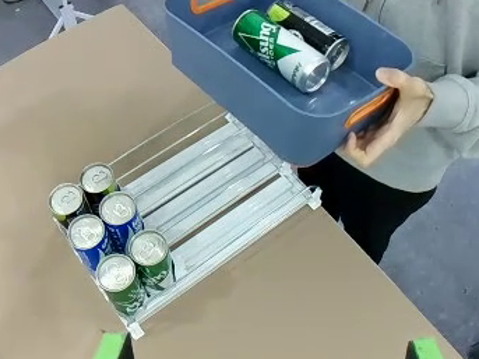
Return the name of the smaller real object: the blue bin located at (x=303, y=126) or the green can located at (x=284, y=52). green can
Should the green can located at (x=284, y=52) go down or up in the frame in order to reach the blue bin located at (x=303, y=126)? down
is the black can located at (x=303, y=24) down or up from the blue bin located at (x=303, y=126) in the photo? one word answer up
